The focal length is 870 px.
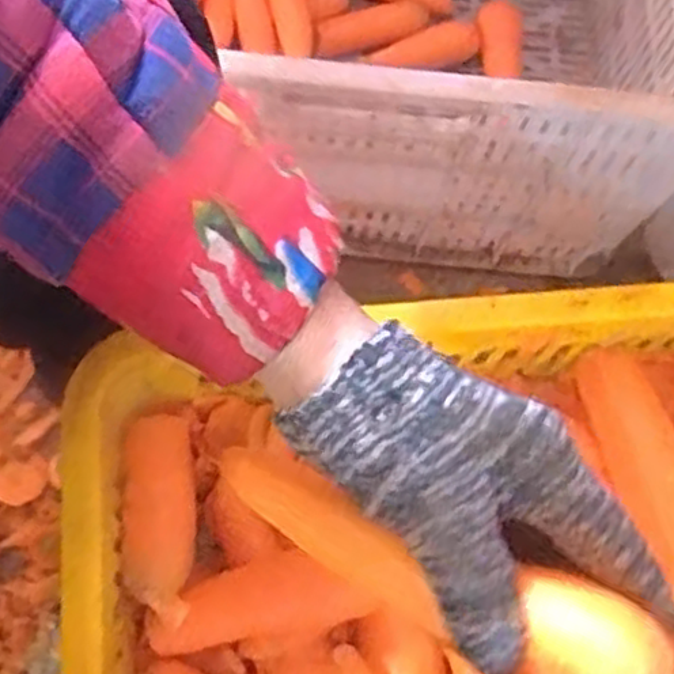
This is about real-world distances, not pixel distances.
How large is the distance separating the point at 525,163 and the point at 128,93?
1.324 feet

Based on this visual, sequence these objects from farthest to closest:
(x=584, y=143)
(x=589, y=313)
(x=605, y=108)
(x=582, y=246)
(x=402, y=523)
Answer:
1. (x=582, y=246)
2. (x=584, y=143)
3. (x=605, y=108)
4. (x=589, y=313)
5. (x=402, y=523)

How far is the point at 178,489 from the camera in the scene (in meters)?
0.501

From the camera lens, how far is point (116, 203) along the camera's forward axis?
0.908 ft

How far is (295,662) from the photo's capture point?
1.669 ft

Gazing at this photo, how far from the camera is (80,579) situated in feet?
1.398

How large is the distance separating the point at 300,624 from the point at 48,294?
1.113ft

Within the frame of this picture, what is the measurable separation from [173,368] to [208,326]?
229 mm

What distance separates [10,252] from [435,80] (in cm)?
30.7

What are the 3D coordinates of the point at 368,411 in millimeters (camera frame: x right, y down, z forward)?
(10, 22, 277)

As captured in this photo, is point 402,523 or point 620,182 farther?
point 620,182

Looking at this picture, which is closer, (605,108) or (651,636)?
(651,636)

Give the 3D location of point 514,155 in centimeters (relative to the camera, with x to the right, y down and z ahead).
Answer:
(12.5, -12.9, 61.6)

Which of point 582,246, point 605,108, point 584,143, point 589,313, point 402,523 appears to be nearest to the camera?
point 402,523

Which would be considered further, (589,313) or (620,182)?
(620,182)

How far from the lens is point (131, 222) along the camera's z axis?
0.278 m

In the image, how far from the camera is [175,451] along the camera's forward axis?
510mm

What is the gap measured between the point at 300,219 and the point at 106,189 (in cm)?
6.5

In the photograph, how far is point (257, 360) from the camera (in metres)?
0.293

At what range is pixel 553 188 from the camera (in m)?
0.628

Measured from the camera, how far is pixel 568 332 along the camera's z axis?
0.502 meters

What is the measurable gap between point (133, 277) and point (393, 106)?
0.320m

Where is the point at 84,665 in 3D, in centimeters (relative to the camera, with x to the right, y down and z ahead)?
(-11.8, 15.2, 41.8)
